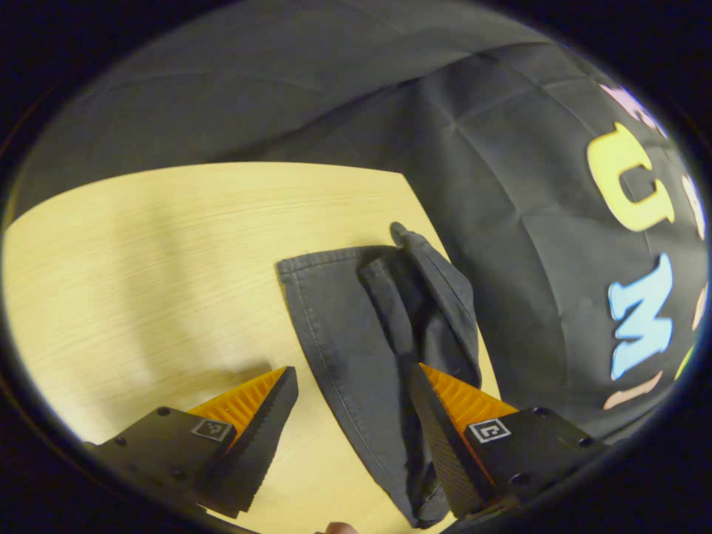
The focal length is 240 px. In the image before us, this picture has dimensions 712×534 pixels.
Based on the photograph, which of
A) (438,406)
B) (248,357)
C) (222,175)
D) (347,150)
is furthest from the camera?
(347,150)

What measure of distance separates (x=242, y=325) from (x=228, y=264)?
2.70 inches

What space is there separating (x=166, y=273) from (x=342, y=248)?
21.8cm

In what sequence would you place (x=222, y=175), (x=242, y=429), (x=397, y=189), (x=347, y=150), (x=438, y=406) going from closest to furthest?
(x=242, y=429), (x=438, y=406), (x=222, y=175), (x=397, y=189), (x=347, y=150)

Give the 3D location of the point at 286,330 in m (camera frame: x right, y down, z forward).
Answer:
(-0.069, 0.071, 0.220)

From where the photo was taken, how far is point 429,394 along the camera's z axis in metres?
0.10

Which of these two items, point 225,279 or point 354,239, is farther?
point 354,239

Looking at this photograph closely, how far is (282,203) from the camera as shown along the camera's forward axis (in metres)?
0.28

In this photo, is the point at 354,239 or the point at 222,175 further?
the point at 354,239

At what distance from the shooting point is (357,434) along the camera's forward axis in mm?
205

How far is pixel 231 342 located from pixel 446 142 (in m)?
0.83

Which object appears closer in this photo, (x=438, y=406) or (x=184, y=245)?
(x=438, y=406)

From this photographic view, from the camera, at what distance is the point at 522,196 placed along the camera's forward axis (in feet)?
1.70

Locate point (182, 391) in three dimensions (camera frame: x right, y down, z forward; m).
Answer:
(-0.144, 0.116, 0.129)

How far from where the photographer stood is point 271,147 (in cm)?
77.4

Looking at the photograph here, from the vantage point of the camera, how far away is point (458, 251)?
0.68 meters

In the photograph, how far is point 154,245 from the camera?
0.531 ft

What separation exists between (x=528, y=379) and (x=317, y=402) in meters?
0.78

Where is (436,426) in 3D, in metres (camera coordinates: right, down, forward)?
(0.035, 0.078, 0.076)

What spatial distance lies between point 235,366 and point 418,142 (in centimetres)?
87.6

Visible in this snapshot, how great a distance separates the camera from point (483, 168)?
1.915 ft

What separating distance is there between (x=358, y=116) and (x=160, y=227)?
921 mm

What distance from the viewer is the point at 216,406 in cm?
7.9
